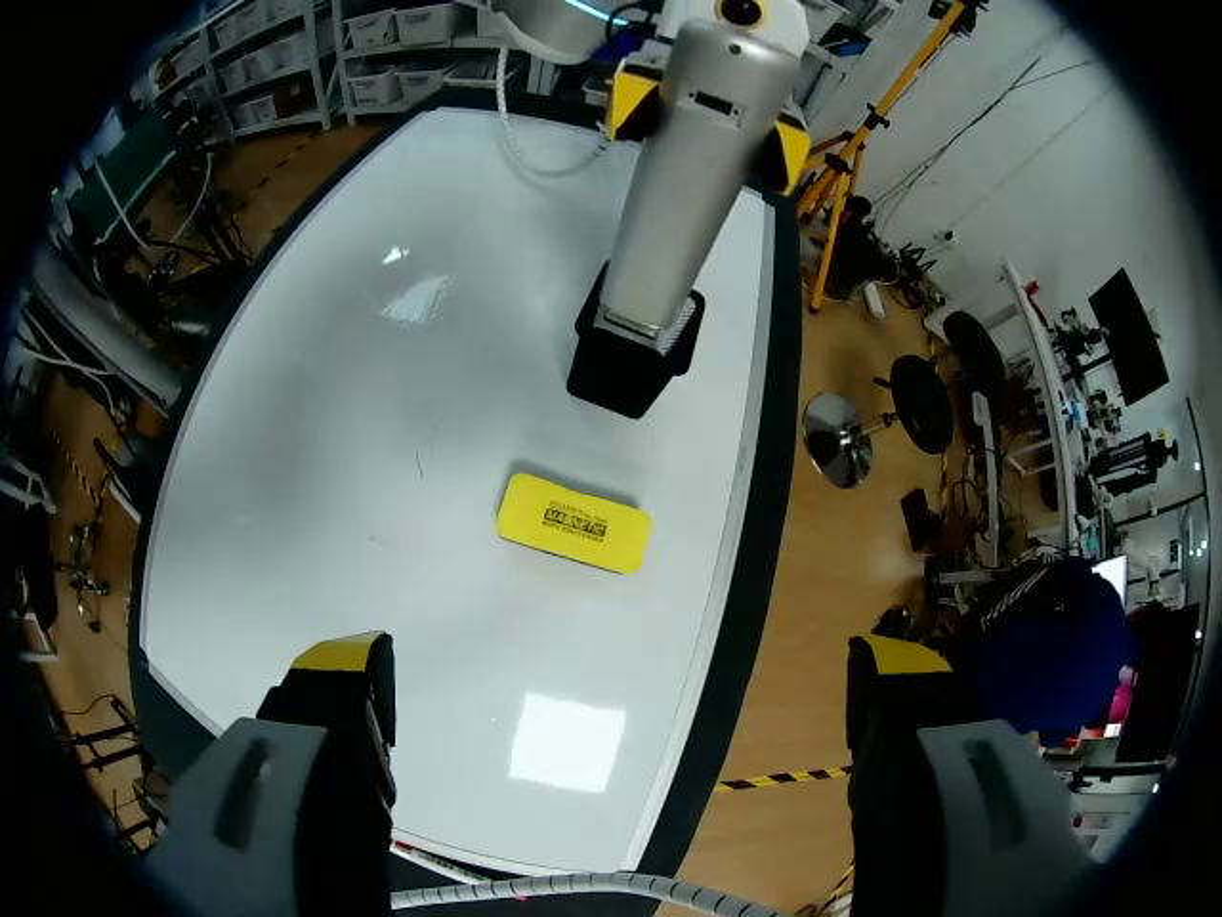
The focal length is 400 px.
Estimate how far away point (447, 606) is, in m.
0.275
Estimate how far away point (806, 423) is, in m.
1.385
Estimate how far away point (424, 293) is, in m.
0.330
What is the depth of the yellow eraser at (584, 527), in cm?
28.9
